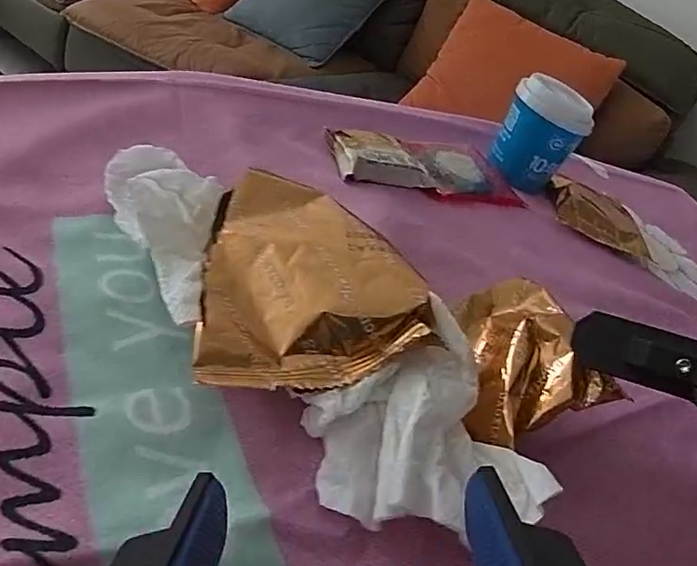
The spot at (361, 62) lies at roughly 147.4 cm from the camera.
